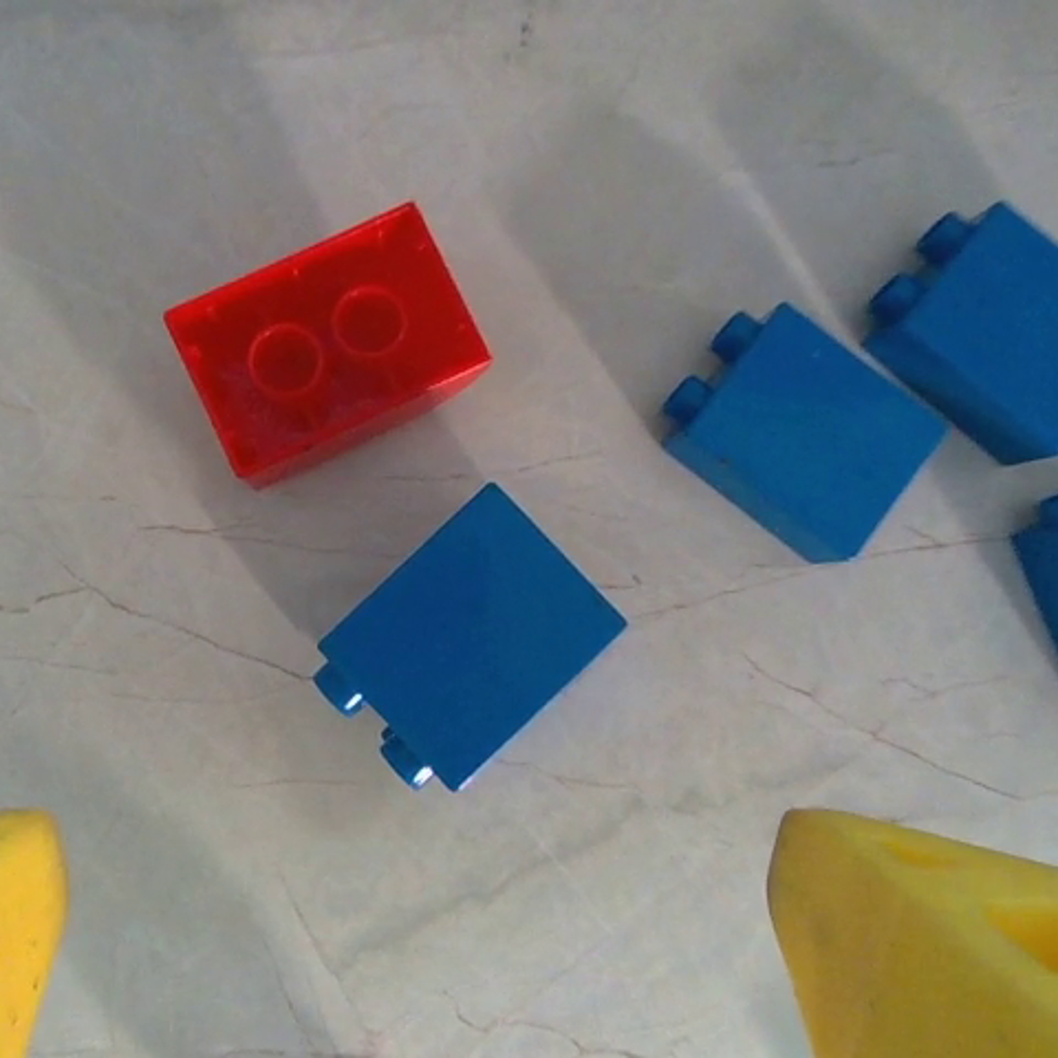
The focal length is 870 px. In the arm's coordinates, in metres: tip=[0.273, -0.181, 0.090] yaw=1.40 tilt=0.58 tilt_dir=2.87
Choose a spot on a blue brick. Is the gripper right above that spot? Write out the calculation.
Blue brick: pixel (459, 649)
Spot straight below the gripper: (397, 788)
Gap right in the image ≈ 0.009 m
Gap up in the image ≈ 0.022 m
Image right, in the arm's axes = (cos(yaw), sin(yaw)) = (cos(1.40), sin(1.40)) = (0.170, 0.985)
Image up, in the arm's axes = (-sin(yaw), cos(yaw)) = (-0.985, 0.170)
Move = gap right × image right + gap up × image up = 0.009 × (0.170, 0.985) + 0.022 × (-0.985, 0.170) = (-0.020, 0.013) m
Target = tip + move = (0.273, -0.181) + (-0.020, 0.013) = (0.253, -0.168) m
Length of the move = √((-0.020)² + 0.013²) = 0.024 m
Lined up (within 0.02 m)? 0.024 ≥ 0.02, so no
